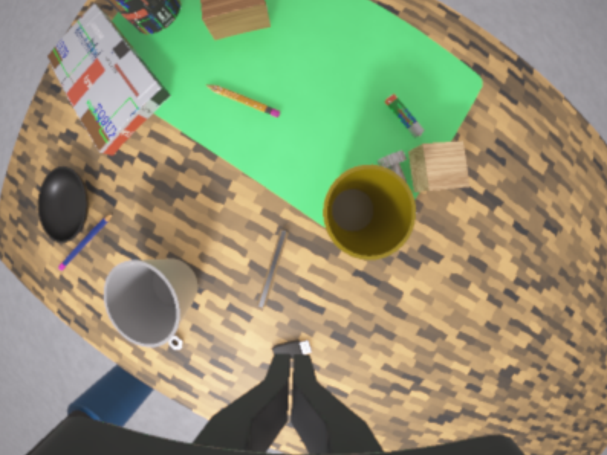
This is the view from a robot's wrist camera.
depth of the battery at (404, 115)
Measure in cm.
28.8 cm.
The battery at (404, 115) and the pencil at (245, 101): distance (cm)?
16.4 cm.
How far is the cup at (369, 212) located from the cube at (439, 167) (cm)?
8.5 cm.
